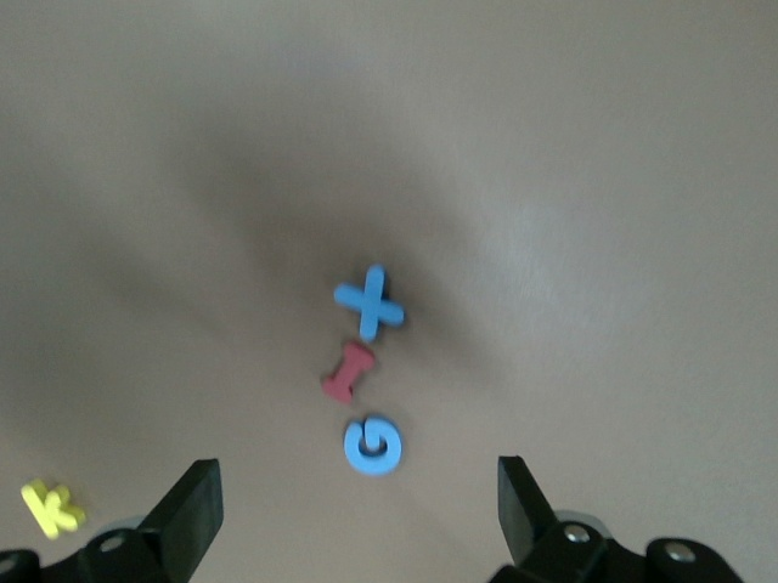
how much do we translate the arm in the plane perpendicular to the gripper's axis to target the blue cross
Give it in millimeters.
right: 4 and up: 42

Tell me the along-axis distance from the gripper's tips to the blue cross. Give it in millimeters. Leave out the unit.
82

